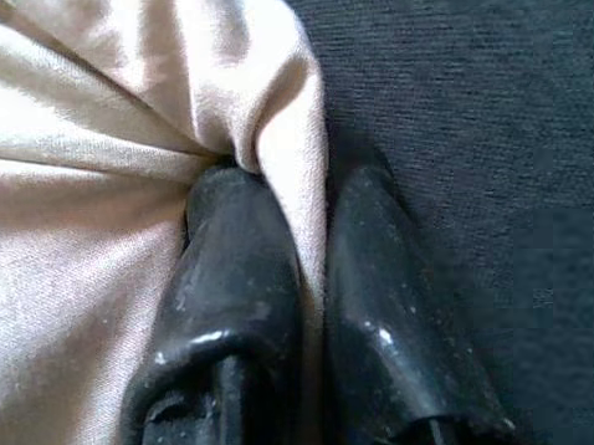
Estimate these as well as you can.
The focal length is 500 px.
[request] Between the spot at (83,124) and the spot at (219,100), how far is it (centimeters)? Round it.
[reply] About 2 cm.
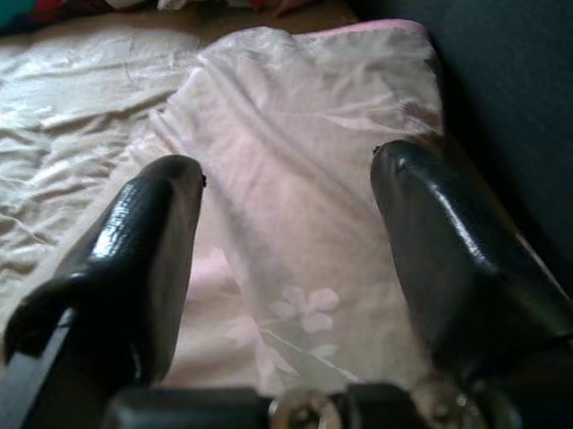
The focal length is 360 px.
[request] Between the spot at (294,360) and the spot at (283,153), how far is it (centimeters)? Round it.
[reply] About 20 cm.
